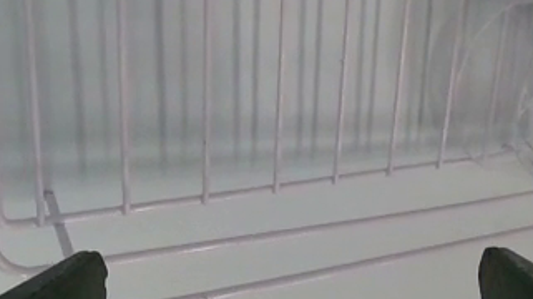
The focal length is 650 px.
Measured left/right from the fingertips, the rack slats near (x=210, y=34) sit 1.1 in left.
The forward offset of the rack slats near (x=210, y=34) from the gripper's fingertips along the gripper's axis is 4.2 in.
